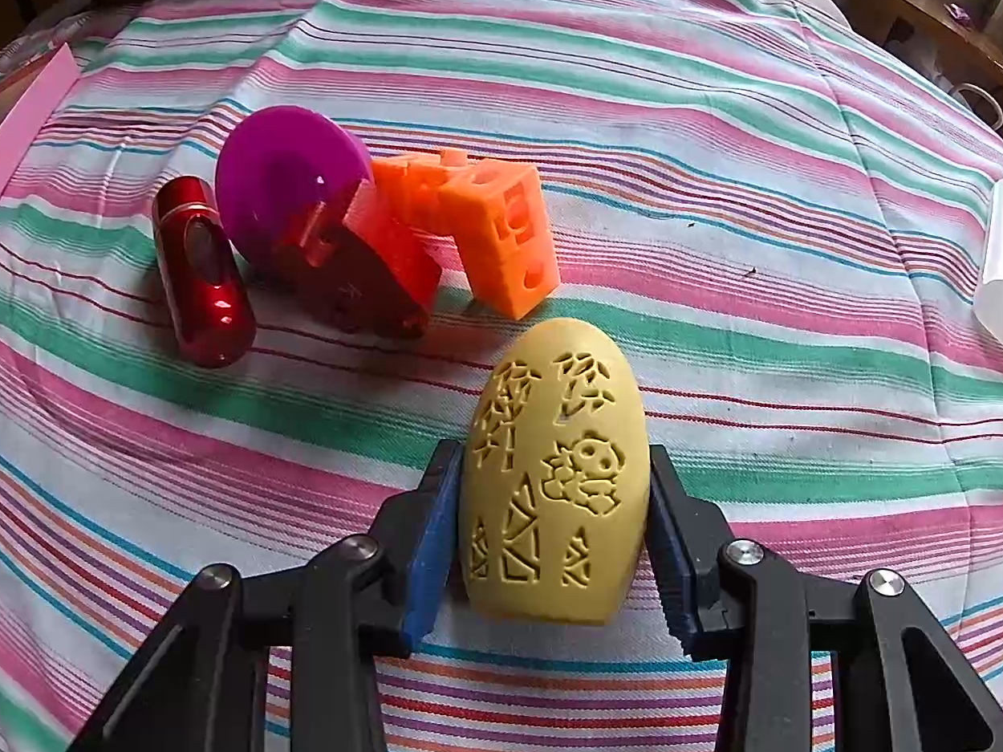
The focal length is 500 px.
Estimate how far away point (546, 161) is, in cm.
18.0
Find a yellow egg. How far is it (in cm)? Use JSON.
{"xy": [554, 494], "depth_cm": 9.3}
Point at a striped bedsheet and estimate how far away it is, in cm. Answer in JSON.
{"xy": [769, 205], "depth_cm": 18.7}
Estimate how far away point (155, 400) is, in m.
0.111
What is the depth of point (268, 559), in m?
0.098
